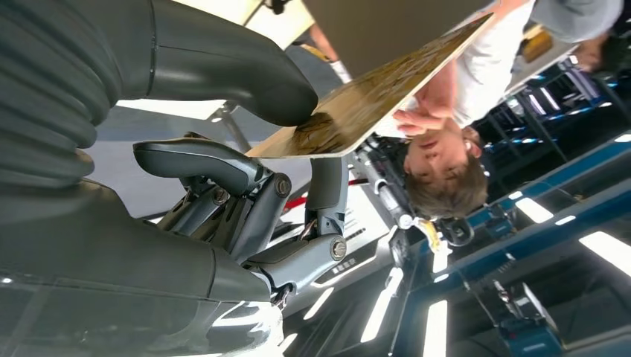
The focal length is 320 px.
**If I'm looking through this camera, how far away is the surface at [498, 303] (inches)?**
Depth: 76.8 in.

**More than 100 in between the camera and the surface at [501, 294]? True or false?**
false

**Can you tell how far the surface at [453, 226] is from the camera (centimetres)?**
203.6 cm from the camera.

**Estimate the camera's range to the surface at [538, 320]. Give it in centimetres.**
It's roughly 173.0 cm from the lens.

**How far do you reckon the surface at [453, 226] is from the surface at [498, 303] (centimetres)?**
Estimated: 53.4 cm.

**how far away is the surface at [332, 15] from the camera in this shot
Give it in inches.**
Roughly 13.8 in from the viewpoint.

